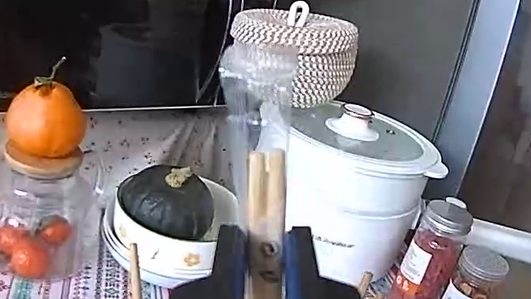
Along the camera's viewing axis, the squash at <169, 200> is 51.2 cm out.
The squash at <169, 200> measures 10.6 cm across.
